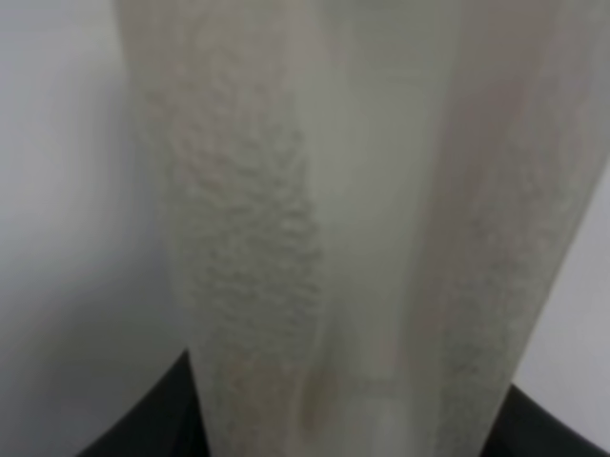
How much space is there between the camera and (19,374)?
121mm

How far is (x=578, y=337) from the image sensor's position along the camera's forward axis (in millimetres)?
162

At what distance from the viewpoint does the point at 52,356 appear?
0.403ft

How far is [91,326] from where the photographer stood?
0.13 metres
